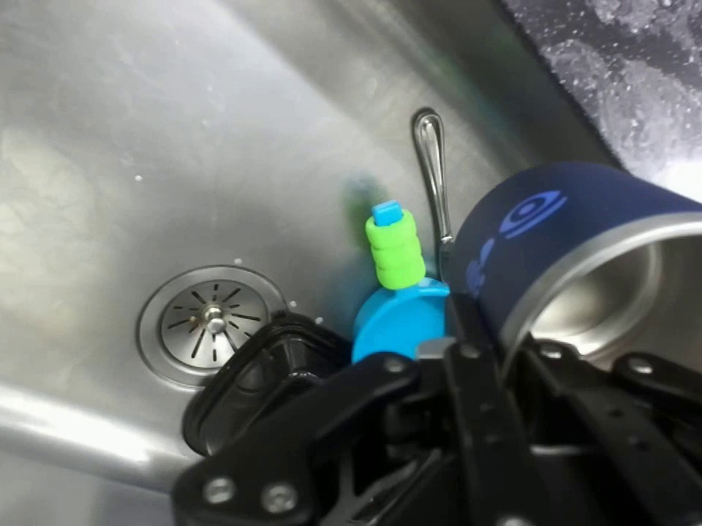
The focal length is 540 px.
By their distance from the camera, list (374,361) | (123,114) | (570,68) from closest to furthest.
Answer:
(374,361) → (570,68) → (123,114)

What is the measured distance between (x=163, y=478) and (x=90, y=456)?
0.203ft

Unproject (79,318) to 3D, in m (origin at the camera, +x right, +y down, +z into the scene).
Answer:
(-0.185, 0.038, 0.380)

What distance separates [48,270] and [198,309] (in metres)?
0.098

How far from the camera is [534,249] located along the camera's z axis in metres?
0.132

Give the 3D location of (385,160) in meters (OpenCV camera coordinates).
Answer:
(0.026, -0.074, 0.388)

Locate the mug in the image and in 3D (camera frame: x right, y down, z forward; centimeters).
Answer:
[568, 212], at (5.6, -1.3, 13.6)

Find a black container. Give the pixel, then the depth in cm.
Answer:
(270, 373), 41.7 cm

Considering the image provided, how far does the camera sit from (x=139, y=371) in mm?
414

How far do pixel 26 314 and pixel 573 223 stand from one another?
0.361 meters

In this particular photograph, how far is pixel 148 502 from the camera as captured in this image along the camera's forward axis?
0.446 meters

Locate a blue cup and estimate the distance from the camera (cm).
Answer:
[397, 320], 44.3 cm

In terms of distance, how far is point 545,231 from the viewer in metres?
0.135

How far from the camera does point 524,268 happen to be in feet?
0.426

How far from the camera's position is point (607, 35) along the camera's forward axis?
0.765ft

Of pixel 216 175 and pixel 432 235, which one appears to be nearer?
pixel 216 175

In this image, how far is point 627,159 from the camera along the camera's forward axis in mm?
269

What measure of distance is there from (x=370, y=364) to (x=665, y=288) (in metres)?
0.127

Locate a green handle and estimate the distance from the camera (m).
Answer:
[397, 251], 0.375 m

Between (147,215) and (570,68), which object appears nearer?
(570,68)

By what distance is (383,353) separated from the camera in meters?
0.123
